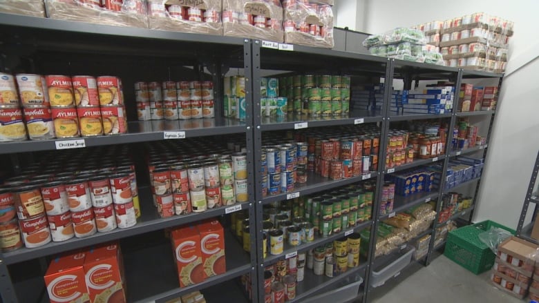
Question: Estimate how far the cardboard box located at (x=188, y=255) lies from the plastic bag located at (x=494, y=237) in the physical scene. Use metres. Answer in a sentence.
Answer: distance from the plastic bag located at (x=494, y=237) to the cardboard box located at (x=188, y=255) is roughly 2.40 meters

Question: The plastic bag located at (x=494, y=237) — how wide is it in reality? Use metres. Answer in a sentence.
Answer: The span of the plastic bag located at (x=494, y=237) from edge to edge is 0.24 meters.

Question: how wide the green plastic crate is? Use metres. Answer in a sentence.
Answer: The width across the green plastic crate works out to 0.51 meters.

Question: How long is the cardboard box located at (x=188, y=255), measured along its longest visible side? Use metres. Answer in a sentence.
Answer: The longest side of the cardboard box located at (x=188, y=255) is approximately 0.25 meters.

Question: Which is nearest the camera out of the green plastic crate and the cardboard box located at (x=188, y=255)? Answer in a sentence.
Answer: The green plastic crate and the cardboard box located at (x=188, y=255) differ in depth, and the closer of them is the cardboard box.

